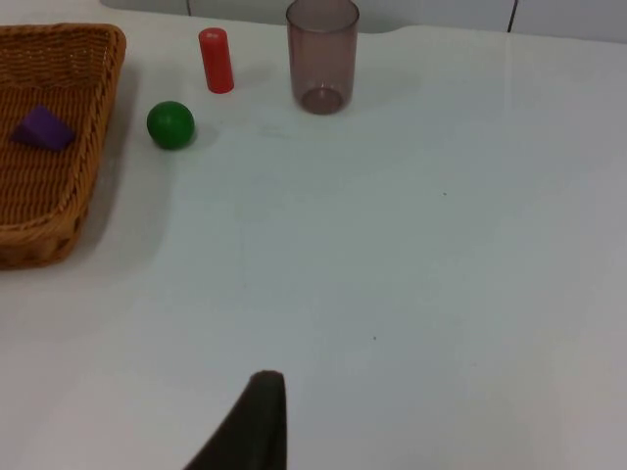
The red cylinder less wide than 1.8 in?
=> yes
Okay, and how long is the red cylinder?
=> 2.7 in
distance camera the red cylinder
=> 24.1 in
